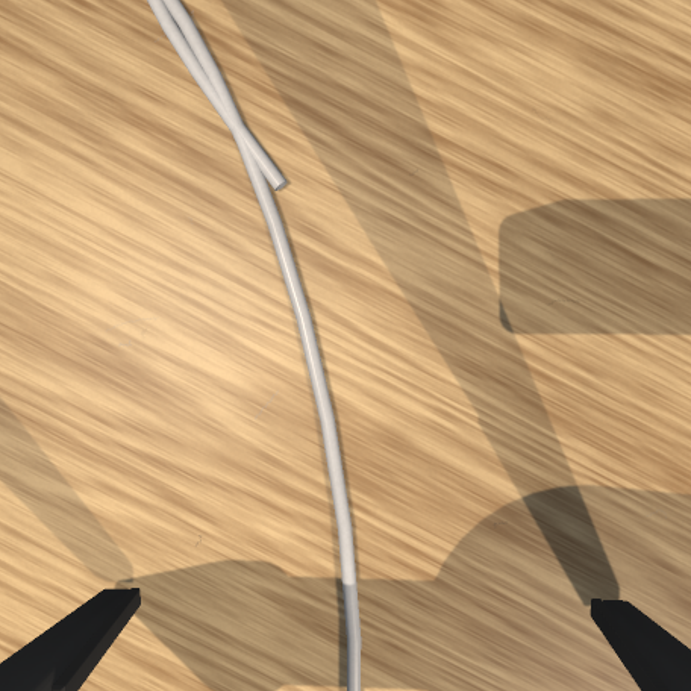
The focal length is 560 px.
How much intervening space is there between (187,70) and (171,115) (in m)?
0.011

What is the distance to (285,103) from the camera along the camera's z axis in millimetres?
127

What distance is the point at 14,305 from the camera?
13.4cm

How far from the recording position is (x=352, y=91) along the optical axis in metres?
0.126

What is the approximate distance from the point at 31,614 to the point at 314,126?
135mm

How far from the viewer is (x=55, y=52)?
12.9 centimetres

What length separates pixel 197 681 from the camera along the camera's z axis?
0.138 m

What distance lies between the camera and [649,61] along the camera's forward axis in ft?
0.398

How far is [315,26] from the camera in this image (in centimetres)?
12.5

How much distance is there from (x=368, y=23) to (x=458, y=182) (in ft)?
0.134

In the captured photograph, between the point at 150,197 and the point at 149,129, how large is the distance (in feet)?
0.051

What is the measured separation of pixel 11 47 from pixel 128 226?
4.8cm

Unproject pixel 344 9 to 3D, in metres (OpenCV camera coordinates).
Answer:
(0.000, -0.075, 0.124)

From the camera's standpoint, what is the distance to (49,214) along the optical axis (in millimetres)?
132

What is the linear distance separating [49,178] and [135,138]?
0.022 meters

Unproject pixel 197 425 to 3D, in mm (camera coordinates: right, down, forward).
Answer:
(-35, 19, 133)

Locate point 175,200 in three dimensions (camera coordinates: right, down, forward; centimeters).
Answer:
(-3.9, -3.3, 13.0)

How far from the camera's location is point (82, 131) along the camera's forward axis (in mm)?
130
